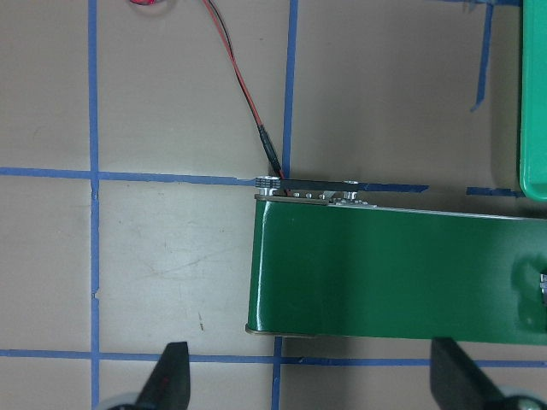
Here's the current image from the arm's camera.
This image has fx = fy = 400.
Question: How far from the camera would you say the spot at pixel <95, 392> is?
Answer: Approximately 0.530 m.

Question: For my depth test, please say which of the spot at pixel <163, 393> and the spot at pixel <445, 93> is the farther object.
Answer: The spot at pixel <445, 93>.

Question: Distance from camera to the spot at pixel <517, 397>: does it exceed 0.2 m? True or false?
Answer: False.

